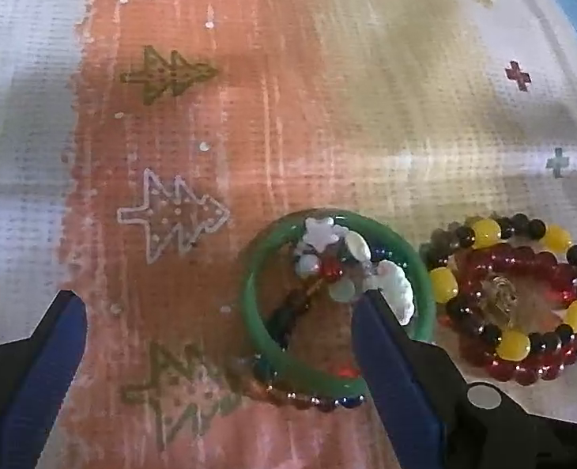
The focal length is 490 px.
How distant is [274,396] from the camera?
0.163 metres

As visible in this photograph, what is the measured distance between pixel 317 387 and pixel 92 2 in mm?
196

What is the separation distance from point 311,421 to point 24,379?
11.1 centimetres

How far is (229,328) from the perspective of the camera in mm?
168

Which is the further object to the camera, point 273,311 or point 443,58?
point 443,58

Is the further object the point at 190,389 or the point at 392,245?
the point at 392,245

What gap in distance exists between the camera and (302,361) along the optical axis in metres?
0.170

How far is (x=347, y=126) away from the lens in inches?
7.99

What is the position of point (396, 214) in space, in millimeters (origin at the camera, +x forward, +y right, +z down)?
(197, 45, -7)

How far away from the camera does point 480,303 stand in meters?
0.188

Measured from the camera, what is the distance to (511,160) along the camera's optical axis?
21.7 centimetres

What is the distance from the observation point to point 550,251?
0.204 meters

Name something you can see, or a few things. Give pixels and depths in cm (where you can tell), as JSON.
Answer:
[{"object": "striped cloth", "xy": [20, 29], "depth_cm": 18.5}, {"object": "white-and-coloured beaded strand", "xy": [337, 262]}, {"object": "green bangle", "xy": [259, 290]}]

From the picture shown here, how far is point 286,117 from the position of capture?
0.654 feet

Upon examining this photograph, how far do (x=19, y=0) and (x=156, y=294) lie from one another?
0.160 m

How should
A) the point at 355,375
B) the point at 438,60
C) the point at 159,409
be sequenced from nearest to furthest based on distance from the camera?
the point at 159,409
the point at 355,375
the point at 438,60

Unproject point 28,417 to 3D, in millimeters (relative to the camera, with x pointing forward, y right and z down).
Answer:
(75, -45, 35)

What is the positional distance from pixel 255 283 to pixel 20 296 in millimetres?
84
